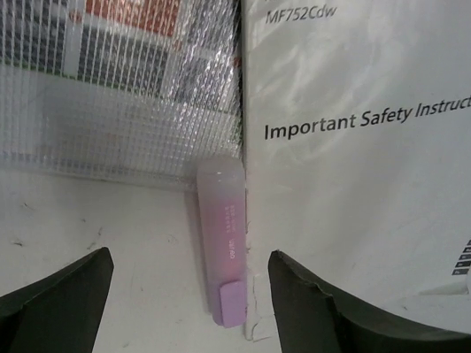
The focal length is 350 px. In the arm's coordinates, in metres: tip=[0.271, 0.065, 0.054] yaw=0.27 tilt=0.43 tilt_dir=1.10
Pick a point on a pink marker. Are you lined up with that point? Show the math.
Pink marker: at (220, 241)
Spot straight below the gripper: (170, 210)
Error right in the image: about 0.025 m
Error up in the image: about -0.016 m
Image right, in the arm's axes = (cos(yaw), sin(yaw)) = (cos(0.27), sin(0.27)) = (0.964, 0.267)
Image up, in the arm's axes = (-sin(yaw), cos(yaw)) = (-0.267, 0.964)
Move = error right * image right + error up * image up = 0.025 * (0.964, 0.267) + (-0.016) * (-0.267, 0.964) = (0.028, -0.009) m
Goal = tip + move = (0.271, 0.065) + (0.028, -0.009) = (0.299, 0.056) m
Distance to move = sqrt(0.028^2 + (-0.009)^2) = 0.029 m
Lined up (within 0.02 m)? 0.029 >= 0.02, so no
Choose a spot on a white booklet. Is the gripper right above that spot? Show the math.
White booklet: at (364, 150)
Spot straight below the gripper: (170, 210)
Error right in the image: about 0.101 m
Error up in the image: about 0.027 m
Image right, in the arm's axes = (cos(yaw), sin(yaw)) = (cos(0.27), sin(0.27)) = (0.964, 0.267)
Image up, in the arm's axes = (-sin(yaw), cos(yaw)) = (-0.267, 0.964)
Move = error right * image right + error up * image up = 0.101 * (0.964, 0.267) + 0.027 * (-0.267, 0.964) = (0.090, 0.053) m
Goal = tip + move = (0.271, 0.065) + (0.090, 0.053) = (0.361, 0.118) m
Distance to move = sqrt(0.090^2 + 0.053^2) = 0.104 m
Lined up (within 0.02 m)? 0.104 >= 0.02, so no
